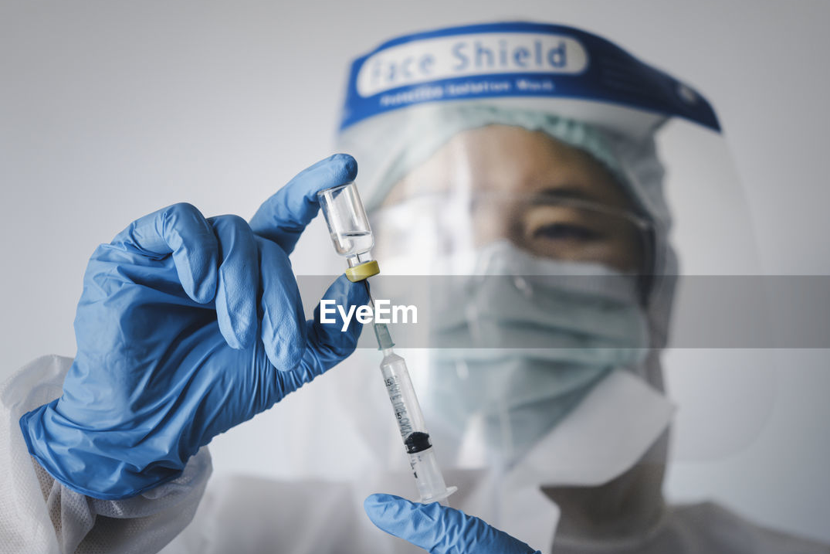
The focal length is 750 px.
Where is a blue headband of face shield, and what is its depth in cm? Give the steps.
Position in the image: (514, 73)
Endpoints: (354, 66), (709, 105)
Span in the image = √((709 - 354)² + (105 - 66)²) = 357 px
Physical span ≈ 21.3 cm
Distance = focal length × physical span / span in the image = 750 × 21.3 / 357 = 44.7 cm
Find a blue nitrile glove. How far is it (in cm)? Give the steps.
Position in the image: (186, 341)
Endpoints: (52, 474), (355, 163)
Span in the image = √((355 - 52)² + (474 - 163)²) = 434 px
Physical span ≈ 16.7 cm
Distance = focal length × physical span / span in the image = 750 × 16.7 / 434 = 28.9 cm
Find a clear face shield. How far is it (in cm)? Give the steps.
Position in the image: (546, 260)
Endpoints: (455, 31), (625, 470)
Span in the image = √((625 - 455)² + (470 - 31)²) = 471 px
Physical span ≈ 28.0 cm
Distance = focal length × physical span / span in the image = 750 × 28.0 / 471 = 44.6 cm
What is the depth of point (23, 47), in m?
0.463
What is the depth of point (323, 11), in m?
0.485
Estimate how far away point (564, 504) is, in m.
0.453
